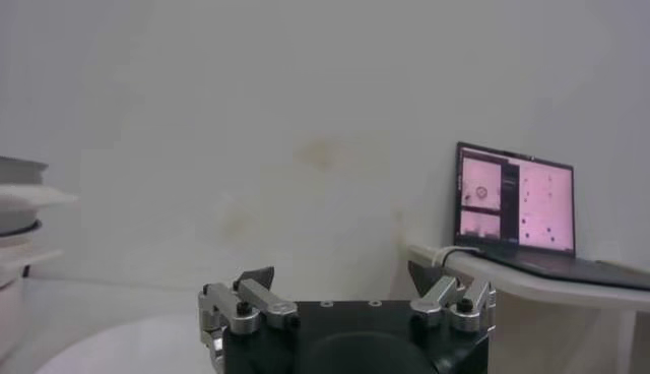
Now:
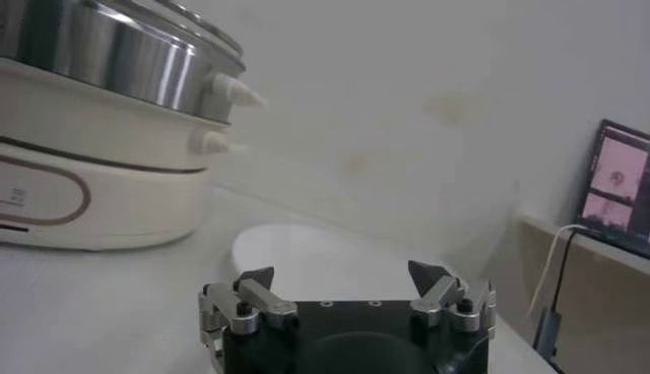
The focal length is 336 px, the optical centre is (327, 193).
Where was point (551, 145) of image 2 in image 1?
[421, 173]
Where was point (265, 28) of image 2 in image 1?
[111, 105]
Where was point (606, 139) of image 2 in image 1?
[465, 159]
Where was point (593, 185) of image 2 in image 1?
[463, 203]
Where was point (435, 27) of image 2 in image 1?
[289, 82]
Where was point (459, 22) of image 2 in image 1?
[311, 75]
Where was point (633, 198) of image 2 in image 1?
[498, 208]
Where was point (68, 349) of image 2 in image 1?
out of view
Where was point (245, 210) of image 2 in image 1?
[105, 307]
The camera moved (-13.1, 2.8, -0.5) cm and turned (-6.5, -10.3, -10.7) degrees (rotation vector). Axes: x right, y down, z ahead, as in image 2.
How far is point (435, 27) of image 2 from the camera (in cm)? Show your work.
In image 1: (289, 82)
Lens distortion: small
With the camera's turn undone = (289, 82) rotated by (6.5, 10.3, 10.7) degrees = (375, 38)
Parallax in x = 375 − 435 = -60 px
Pixels from centre = 375 − 327 = 48 px
Depth = (focal length × move right − pixels from centre × move ahead) ÷ parallax = (336 × (-13.1) − 48 × (-0.5)) ÷ (-60) = (-4401.6 − (-24)) ÷ (-60) = -4377.6 ÷ (-60) = 73.0 cm
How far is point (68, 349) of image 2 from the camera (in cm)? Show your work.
In image 1: out of view, so can't triangulate
Depth ≈ 20.5 cm
